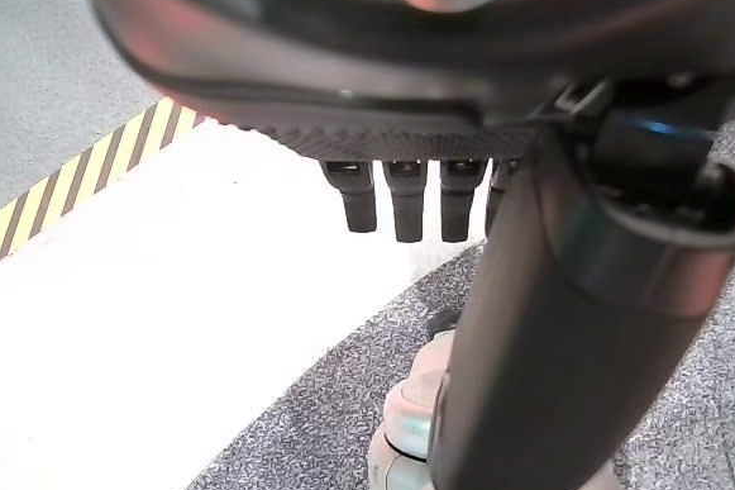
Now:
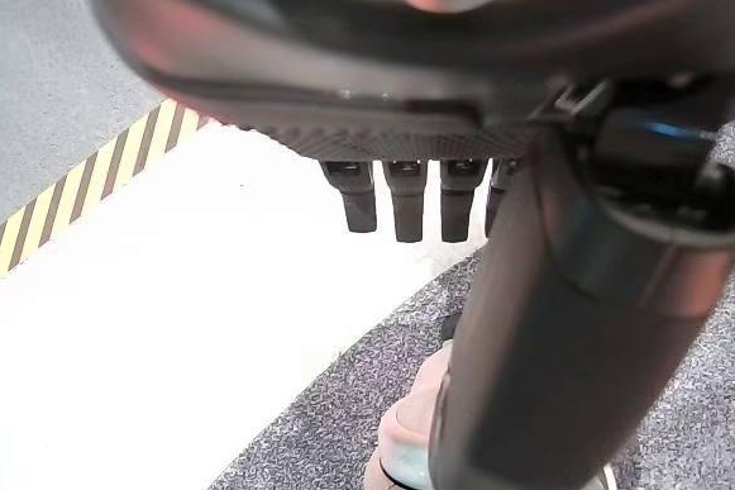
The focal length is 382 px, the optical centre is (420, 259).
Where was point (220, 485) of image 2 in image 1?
[203, 480]
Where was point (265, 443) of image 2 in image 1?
[250, 438]
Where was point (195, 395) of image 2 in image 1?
[181, 389]
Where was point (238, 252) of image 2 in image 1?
[230, 248]
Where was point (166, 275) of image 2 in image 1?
[156, 269]
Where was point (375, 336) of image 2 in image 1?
[363, 332]
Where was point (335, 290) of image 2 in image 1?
[326, 287]
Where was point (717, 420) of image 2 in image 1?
[696, 419]
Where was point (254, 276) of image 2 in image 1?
[245, 272]
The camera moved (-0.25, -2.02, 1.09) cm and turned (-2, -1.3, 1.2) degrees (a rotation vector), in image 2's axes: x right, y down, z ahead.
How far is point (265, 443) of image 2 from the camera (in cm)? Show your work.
In image 1: (250, 438)
Lens distortion: small
Corrected for the turn = (250, 438) rotated by (2, 1.3, -1.2) degrees = (266, 424)
Parallax in y = 424 - 443 = -19 px
Pixels from centre = 424 - 259 = 165 px
Depth = (focal length · move down - pixels from centre · move ahead) / parallax = (382 · (-2.02) - 165 · 1.09) / (-19) = (-771.64 - 179.85) / (-19) = -951.49 / (-19) = 50.1 cm
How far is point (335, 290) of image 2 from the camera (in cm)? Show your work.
In image 1: (326, 287)
Lens distortion: small
Corrected for the turn = (326, 287) rotated by (2, 1.3, -1.2) degrees = (336, 275)
Parallax in y = 275 - 290 = -15 px
Pixels from centre = 275 - 259 = 16 px
Depth = (focal length · move down - pixels from centre · move ahead) / parallax = (382 · (-2.02) - 16 · 1.09) / (-15) = (-771.64 - 17.44) / (-15) = -789.08 / (-15) = 52.6 cm
